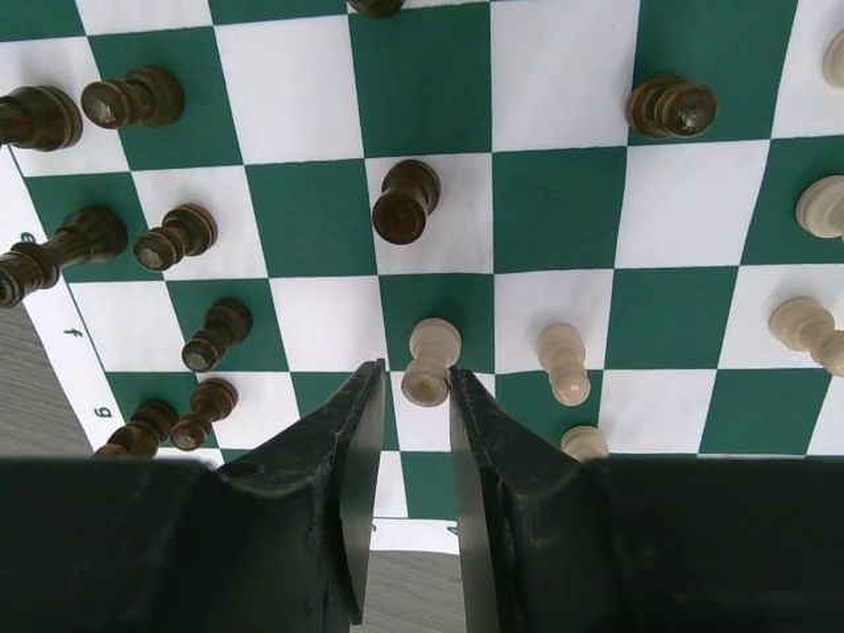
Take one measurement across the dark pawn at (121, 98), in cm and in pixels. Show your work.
Actual size ≈ 2.6 cm
Edge pixels: (82, 100), (182, 95)
Size in the image = √((182 − 82)² + (100 − 95)²) = 100 px
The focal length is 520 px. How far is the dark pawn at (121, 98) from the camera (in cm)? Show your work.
Distance from the camera = focal length × actual size ÷ size in the image = 520 × 2.6 ÷ 100 = 13.5 cm
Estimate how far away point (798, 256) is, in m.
0.151
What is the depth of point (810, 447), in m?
0.182
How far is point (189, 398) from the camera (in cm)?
19.7
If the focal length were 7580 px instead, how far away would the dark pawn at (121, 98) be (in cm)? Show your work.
Distance from the camera = focal length × actual size ÷ size in the image = 7580 × 2.6 ÷ 100 = 197.1 cm
